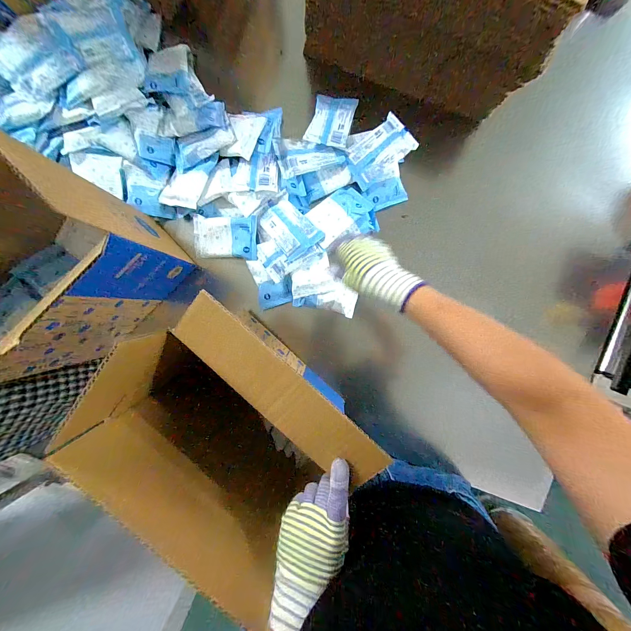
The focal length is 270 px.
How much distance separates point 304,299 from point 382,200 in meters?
0.264

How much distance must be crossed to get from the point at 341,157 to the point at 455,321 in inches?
16.34

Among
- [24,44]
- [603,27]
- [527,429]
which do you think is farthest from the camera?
[603,27]

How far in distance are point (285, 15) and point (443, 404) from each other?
1.240 m

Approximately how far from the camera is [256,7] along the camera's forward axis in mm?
780

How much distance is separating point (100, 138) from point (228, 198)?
0.251 meters

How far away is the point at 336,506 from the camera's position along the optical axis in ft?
0.922

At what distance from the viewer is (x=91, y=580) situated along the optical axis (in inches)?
35.09

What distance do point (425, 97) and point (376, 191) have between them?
27.5cm

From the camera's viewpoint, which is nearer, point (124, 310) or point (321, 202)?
point (124, 310)

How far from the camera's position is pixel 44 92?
48.9cm

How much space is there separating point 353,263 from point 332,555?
340 mm

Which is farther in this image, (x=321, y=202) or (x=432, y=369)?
(x=432, y=369)

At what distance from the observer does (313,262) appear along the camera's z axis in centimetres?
53.7

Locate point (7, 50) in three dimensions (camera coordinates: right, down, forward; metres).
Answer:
(-0.543, -0.467, 0.474)

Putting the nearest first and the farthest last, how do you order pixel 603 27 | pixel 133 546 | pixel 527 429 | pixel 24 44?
pixel 527 429 → pixel 24 44 → pixel 603 27 → pixel 133 546

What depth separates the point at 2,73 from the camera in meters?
0.474

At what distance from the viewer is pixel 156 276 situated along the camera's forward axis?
18.69 inches

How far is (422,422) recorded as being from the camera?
2.561ft

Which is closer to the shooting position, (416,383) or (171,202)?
(171,202)

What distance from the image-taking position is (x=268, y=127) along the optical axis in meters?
0.531

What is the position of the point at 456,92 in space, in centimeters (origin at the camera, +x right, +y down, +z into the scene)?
(29.7, -46.8, 56.6)

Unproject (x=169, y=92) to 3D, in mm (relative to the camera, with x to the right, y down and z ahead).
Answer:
(-298, -456, 550)
